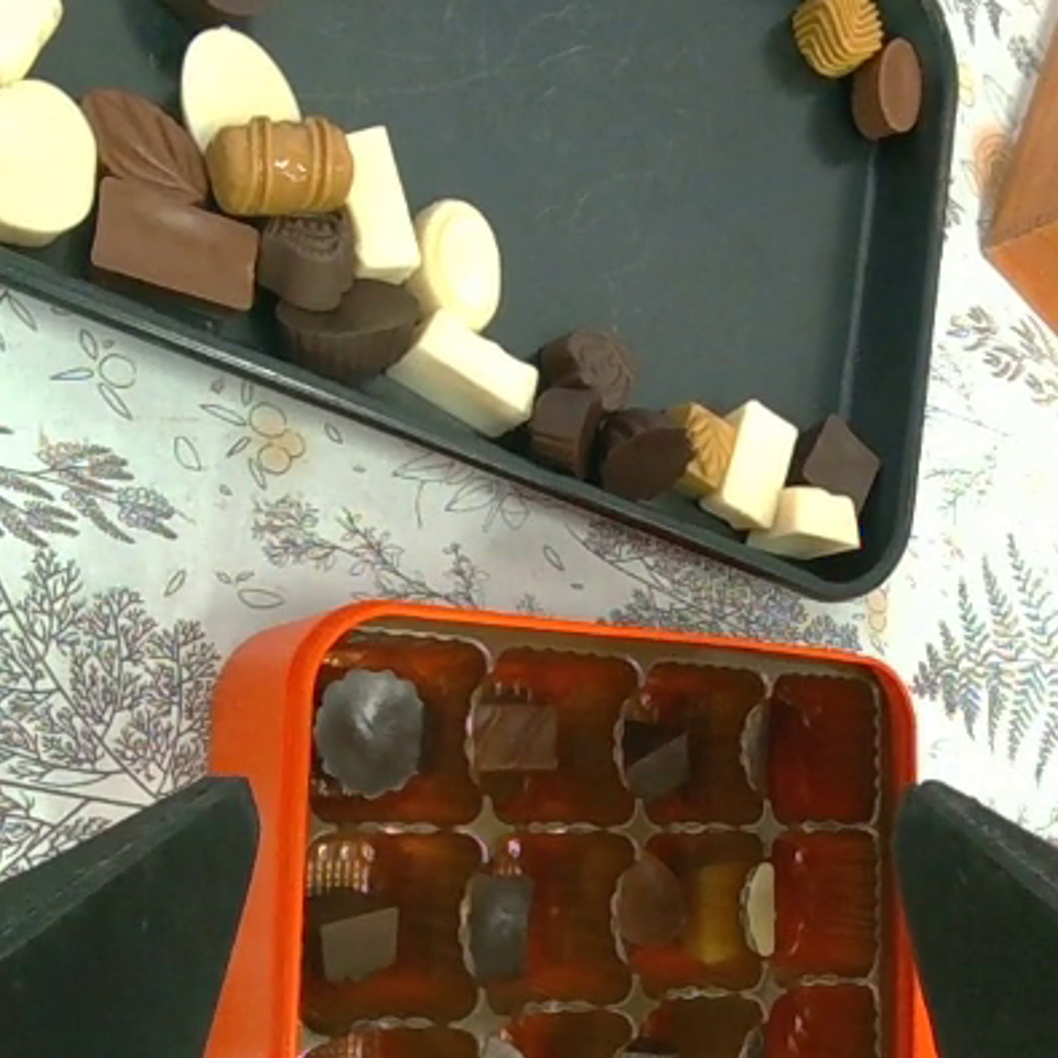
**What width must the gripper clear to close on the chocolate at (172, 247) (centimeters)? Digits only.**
2.0

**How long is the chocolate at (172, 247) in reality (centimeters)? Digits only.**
3.4

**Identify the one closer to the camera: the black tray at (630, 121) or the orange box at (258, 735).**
orange box

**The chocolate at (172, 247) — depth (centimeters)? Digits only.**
26.1

